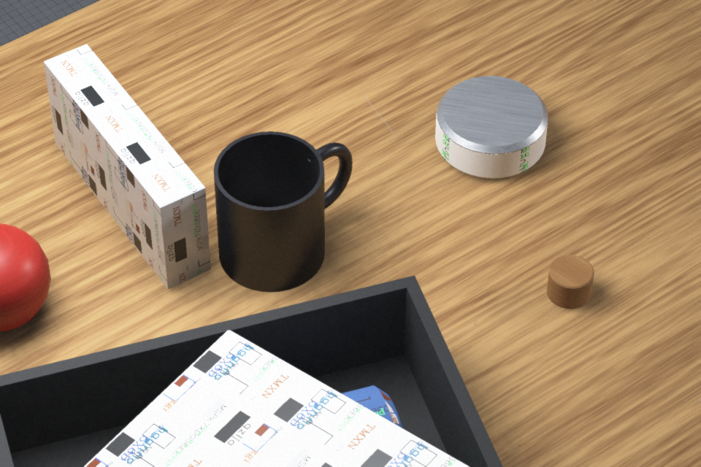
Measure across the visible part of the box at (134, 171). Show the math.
Real size ≈ 19.8 cm
Edges: (48, 59), (210, 269)
Size in pixels = √((210 − 48)² + (269 − 59)²) = 265 px
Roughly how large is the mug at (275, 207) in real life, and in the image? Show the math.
Real size ≈ 11.5 cm
Edges: (260, 291), (289, 134)
Size in pixels = √((289 − 260)² + (291 − 134)²) = 160 px
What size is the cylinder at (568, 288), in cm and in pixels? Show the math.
Real size ≈ 3.8 cm
Edges: (566, 308), (573, 255)
Size in pixels = √((573 − 566)² + (308 − 255)²) = 53 px
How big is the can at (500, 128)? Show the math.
Real size ≈ 8.4 cm
Edges: (436, 121), (546, 133)
Size in pixels = √((546 − 436)² + (133 − 121)²) = 111 px
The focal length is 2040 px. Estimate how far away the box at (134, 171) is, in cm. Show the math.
Distance from the camera = focal length × real size / size in pixels = 2040 × 19.8 / 265 = 152.4 cm
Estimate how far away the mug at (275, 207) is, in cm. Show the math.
Distance from the camera = focal length × real size / size in pixels = 2040 × 11.5 / 160 = 146.6 cm
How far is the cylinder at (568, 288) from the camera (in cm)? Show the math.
Distance from the camera = focal length × real size / size in pixels = 2040 × 3.8 / 53 = 146.3 cm
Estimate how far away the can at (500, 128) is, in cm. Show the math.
Distance from the camera = focal length × real size / size in pixels = 2040 × 8.4 / 111 = 154.4 cm
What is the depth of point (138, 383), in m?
1.358
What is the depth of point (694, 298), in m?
1.468
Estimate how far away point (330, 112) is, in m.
1.597
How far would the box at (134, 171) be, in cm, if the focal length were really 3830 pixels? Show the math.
Distance from the camera = focal length × real size / size in pixels = 3830 × 19.8 / 265 = 286.2 cm
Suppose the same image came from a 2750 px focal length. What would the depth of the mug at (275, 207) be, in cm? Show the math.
Distance from the camera = focal length × real size / size in pixels = 2750 × 11.5 / 160 = 197.7 cm
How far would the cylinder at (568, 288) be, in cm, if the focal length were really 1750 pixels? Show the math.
Distance from the camera = focal length × real size / size in pixels = 1750 × 3.8 / 53 = 125.5 cm
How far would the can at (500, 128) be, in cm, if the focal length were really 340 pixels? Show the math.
Distance from the camera = focal length × real size / size in pixels = 340 × 8.4 / 111 = 25.7 cm
